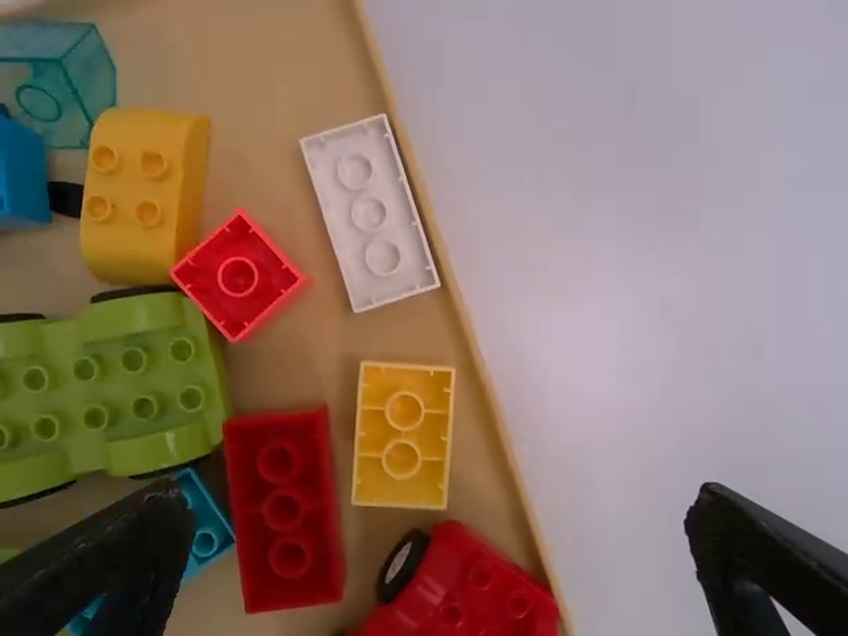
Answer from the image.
<question>A scan reads the image's pixels row by row starting from the bottom. Which does it reach first, the red car or the small yellow block at 404,435?</question>
<answer>The red car.</answer>
<question>Were the photo printed and hung upside down on a wall, which of the small yellow block at 404,435 or the red car would be seen nearer the ceiling?</question>
<answer>The red car.</answer>
<question>Which side edge of the frame is the rounded yellow block at 143,195 farthest from: right or left?</question>
<answer>Right.</answer>
<question>Is the x-value of the white block at 369,213 larger than that of the red square block at 240,277 in the image?</question>
<answer>Yes.</answer>
<question>If I flick the red square block at 240,277 sideways toward whichever left-or-right border of the image is closest, does it go left or right?</question>
<answer>Left.</answer>
<question>To push the rounded yellow block at 143,195 off the farther of the photo's left and right edges, which side of it do I poke, right or left?</question>
<answer>Left.</answer>
